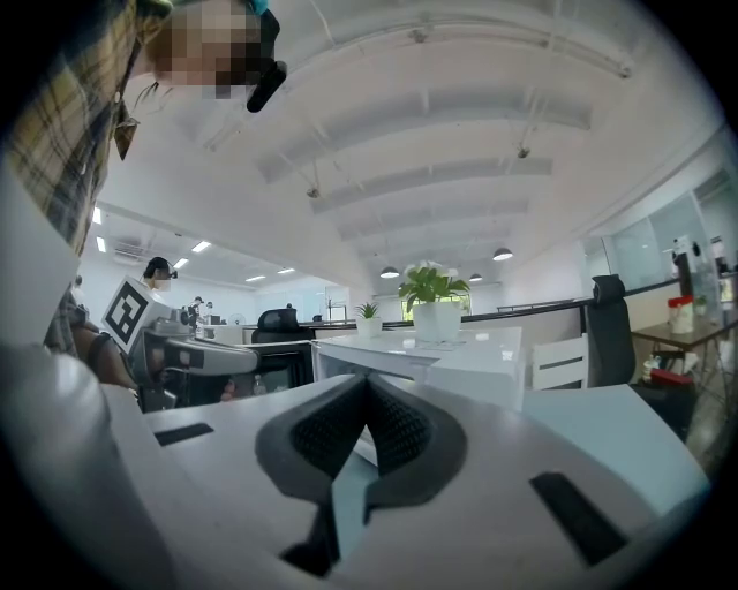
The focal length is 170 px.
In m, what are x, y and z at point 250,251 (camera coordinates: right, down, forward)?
(-2.003, -0.661, 2.552)

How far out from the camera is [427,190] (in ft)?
10.628

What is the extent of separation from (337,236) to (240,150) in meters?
3.007

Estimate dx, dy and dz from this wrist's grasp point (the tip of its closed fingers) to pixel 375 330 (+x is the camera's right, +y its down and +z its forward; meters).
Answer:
(0.021, 0.042, 0.308)

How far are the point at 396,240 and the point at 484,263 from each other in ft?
9.956

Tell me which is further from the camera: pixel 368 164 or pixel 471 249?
pixel 471 249

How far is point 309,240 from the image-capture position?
3.711 metres

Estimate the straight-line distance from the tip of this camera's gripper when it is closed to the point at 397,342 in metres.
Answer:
0.214

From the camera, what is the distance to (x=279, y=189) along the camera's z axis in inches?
107.99

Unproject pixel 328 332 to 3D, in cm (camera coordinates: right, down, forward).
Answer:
(-27.7, 27.7, 111.9)

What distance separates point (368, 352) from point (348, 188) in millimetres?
3620

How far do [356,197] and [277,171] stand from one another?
1.633 m

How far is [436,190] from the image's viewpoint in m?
3.210

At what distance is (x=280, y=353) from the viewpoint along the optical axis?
36.8 cm

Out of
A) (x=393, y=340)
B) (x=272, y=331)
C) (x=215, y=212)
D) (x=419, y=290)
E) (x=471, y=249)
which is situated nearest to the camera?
(x=419, y=290)

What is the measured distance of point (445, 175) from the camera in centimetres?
280.2

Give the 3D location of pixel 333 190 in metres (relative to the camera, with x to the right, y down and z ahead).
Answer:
(-0.724, -2.026, 3.177)

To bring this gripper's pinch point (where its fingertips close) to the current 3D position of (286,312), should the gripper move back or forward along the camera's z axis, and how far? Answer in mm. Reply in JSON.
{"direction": "forward", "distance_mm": 1095}

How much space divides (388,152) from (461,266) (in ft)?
14.551

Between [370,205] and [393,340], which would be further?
[370,205]

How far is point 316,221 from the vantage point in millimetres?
3790

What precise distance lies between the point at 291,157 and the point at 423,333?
3.248 m

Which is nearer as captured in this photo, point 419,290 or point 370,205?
point 419,290

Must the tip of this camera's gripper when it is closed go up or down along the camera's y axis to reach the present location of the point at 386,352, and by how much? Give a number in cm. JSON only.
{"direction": "down", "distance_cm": 3.7}

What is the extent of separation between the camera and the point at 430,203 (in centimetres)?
360.0

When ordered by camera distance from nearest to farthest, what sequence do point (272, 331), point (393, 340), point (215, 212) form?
point (393, 340) < point (272, 331) < point (215, 212)

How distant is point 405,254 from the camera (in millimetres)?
5275
